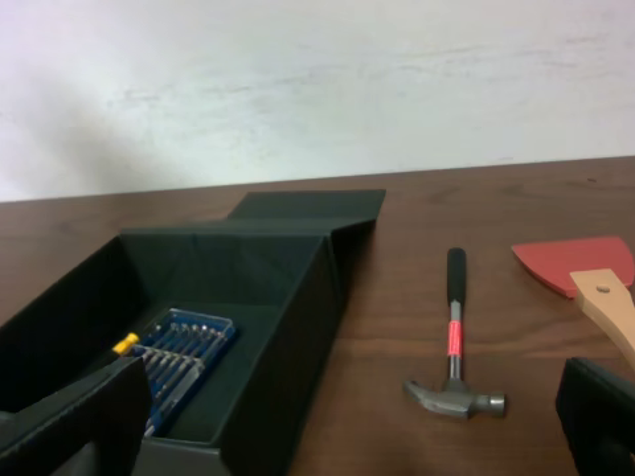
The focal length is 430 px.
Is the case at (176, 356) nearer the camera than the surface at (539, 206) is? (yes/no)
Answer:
yes
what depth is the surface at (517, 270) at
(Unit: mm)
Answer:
about 375 millimetres
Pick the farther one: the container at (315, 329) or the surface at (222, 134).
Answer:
the surface at (222, 134)
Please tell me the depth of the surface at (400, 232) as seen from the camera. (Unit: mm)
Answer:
about 466 millimetres
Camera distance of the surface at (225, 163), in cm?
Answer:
about 65.7 centimetres
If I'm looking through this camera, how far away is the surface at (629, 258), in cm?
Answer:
about 33.9 centimetres
